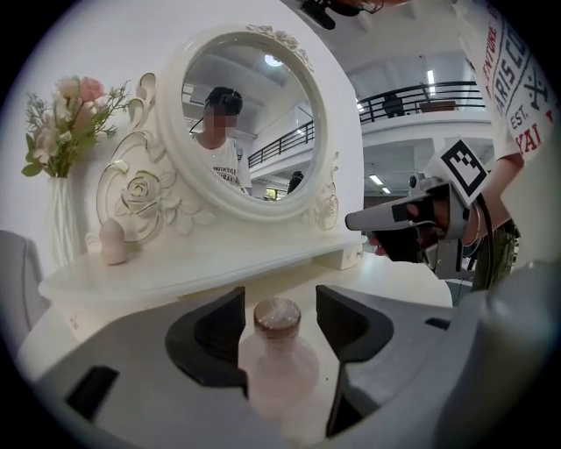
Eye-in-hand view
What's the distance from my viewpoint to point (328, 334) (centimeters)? About 6.9 centimeters from the camera.
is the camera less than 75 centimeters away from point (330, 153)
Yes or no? Yes
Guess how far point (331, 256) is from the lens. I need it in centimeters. Estimated at 39.1 centimeters.
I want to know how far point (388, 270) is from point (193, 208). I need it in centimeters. Just about 55.2 centimeters.
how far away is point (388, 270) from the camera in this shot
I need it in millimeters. Around 345 millimeters.
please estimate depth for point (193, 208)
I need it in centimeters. Around 21.2 centimeters.
